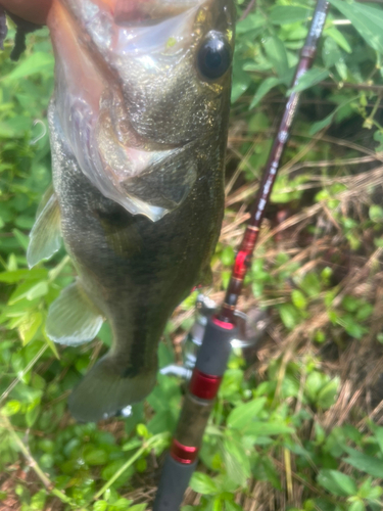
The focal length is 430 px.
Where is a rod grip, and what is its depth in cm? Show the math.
Location: (216, 346)
Endpoints: (208, 374), (222, 321)
Apparent size = √((222 − 208)² + (374 − 321)²) = 55 px
Physical size ≈ 4.5 cm
Depth = focal length × physical size / apparent size = 430 × 4.5 / 55 = 35.2 cm
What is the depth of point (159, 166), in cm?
24.7
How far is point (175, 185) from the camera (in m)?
0.253
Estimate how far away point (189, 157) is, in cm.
25.2
